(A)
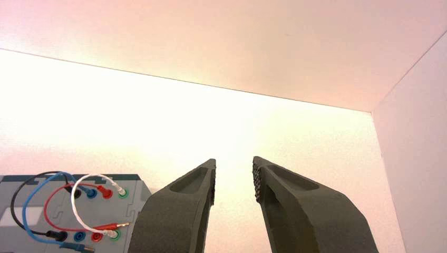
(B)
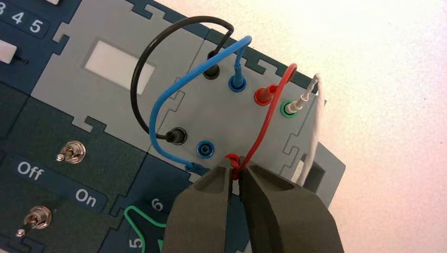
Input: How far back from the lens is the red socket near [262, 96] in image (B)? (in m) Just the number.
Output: 0.169
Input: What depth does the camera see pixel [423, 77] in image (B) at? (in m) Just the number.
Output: 0.273
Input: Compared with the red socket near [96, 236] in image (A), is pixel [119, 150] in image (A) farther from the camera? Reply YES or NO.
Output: YES
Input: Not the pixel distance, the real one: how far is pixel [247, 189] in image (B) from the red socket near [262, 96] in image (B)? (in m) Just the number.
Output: 0.081
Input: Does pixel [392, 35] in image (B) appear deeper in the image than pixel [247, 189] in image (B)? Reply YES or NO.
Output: YES
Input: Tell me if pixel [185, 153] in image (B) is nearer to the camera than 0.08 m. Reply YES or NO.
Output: NO
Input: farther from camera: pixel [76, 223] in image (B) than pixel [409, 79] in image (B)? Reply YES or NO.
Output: NO
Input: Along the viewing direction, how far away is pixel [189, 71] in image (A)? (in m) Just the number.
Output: 0.554
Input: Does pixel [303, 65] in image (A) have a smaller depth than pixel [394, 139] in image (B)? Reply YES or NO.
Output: NO
